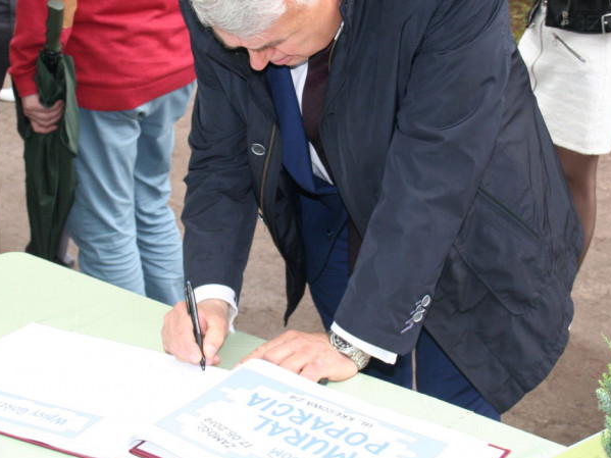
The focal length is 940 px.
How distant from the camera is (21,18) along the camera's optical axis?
252 cm

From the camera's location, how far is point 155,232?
3059 mm

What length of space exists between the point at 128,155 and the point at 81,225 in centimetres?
26

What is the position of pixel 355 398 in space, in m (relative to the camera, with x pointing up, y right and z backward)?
(-0.25, 0.07, -1.41)

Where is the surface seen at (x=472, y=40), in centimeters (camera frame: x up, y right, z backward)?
(29, 26, -147)

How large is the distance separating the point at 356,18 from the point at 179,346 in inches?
23.5

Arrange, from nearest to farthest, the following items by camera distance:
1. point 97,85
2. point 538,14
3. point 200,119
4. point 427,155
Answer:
point 427,155
point 200,119
point 97,85
point 538,14

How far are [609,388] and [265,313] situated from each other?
2373mm

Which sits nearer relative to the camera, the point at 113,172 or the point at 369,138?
the point at 369,138

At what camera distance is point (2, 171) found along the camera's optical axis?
15.6 feet

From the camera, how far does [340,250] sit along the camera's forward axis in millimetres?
2039

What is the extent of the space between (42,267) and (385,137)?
0.78 m

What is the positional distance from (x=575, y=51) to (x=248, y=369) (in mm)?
2004

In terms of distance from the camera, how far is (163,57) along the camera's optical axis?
2.69 metres

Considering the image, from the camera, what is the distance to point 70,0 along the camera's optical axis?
2.49m

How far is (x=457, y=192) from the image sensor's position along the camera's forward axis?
4.92 ft

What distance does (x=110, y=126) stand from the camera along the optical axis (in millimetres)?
2712

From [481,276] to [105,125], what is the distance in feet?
4.66

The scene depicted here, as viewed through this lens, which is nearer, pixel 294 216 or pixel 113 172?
pixel 294 216

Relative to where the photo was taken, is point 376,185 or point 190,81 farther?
point 190,81

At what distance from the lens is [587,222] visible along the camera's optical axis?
326cm

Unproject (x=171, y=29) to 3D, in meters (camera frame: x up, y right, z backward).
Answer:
(0.58, -0.39, -2.70)

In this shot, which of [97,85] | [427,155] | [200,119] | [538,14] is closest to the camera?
[427,155]
